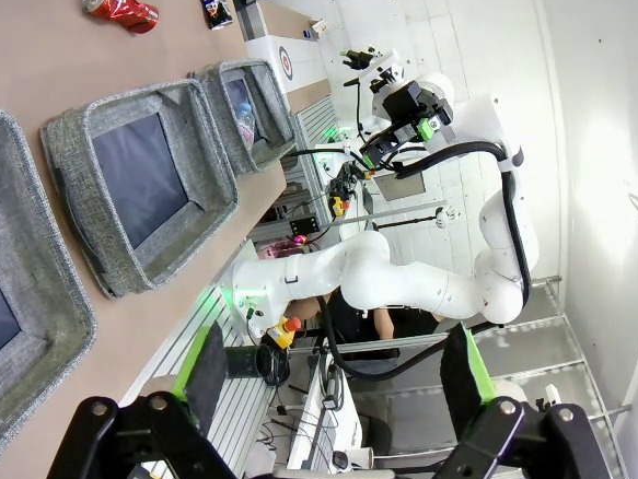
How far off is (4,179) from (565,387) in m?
3.34

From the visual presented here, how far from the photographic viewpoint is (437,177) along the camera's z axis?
10.960 feet

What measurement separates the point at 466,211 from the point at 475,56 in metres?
1.37

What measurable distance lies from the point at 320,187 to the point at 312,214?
0.16m

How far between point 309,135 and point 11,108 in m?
1.77

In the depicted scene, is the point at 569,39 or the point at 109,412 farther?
the point at 569,39

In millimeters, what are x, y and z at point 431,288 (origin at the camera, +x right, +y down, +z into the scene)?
(253, 109, 864)

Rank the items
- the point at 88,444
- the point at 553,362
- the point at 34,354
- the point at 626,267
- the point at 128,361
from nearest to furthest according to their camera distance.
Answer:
the point at 88,444
the point at 34,354
the point at 128,361
the point at 626,267
the point at 553,362

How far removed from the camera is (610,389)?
2.18 m

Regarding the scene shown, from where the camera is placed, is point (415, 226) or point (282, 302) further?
point (415, 226)

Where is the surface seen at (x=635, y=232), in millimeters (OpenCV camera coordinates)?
(1988, -42, 1938)

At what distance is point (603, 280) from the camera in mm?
2405

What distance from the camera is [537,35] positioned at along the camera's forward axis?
265.0cm

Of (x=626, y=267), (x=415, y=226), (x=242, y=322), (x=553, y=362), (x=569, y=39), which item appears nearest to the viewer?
(x=242, y=322)

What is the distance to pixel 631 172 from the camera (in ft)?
6.22

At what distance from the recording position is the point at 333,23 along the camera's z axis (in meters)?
3.06

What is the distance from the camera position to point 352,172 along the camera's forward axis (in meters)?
2.55

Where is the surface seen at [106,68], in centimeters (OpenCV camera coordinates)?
(-29.7, -24.0, 46.6)

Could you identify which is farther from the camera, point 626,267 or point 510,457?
point 626,267

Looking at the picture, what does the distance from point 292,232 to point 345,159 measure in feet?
1.92

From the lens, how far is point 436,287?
864 millimetres

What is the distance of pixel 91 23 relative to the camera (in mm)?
433

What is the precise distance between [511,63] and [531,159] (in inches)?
32.95
